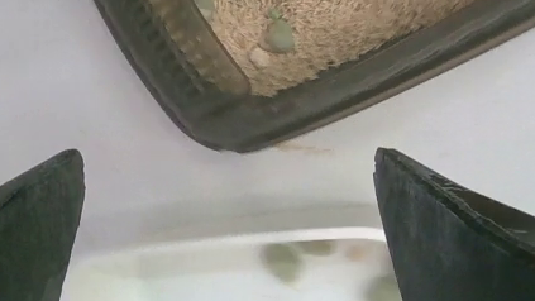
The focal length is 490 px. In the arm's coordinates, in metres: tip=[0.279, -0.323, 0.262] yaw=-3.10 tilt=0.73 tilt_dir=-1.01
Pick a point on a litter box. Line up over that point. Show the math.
Litter box: pixel (173, 49)
Going straight down, the gripper lands at: (363, 51)
Gap right in the image ~ -0.122 m
Gap up in the image ~ 0.003 m
Image right, in the arm's axes = (cos(yaw), sin(yaw)) = (cos(-3.10), sin(-3.10)) = (-0.999, -0.042)
Image up, in the arm's axes = (-sin(yaw), cos(yaw)) = (0.042, -0.999)
Move = gap right * image right + gap up * image up = -0.122 * (-0.999, -0.042) + 0.003 * (0.042, -0.999) = (0.122, 0.002) m
Goal = tip + move = (0.279, -0.323) + (0.122, 0.002) = (0.401, -0.321) m
Distance to move = sqrt(0.122**2 + 0.002**2) = 0.122 m
Lined up before the move (within 0.02 m)? 0.122 >= 0.02, so no
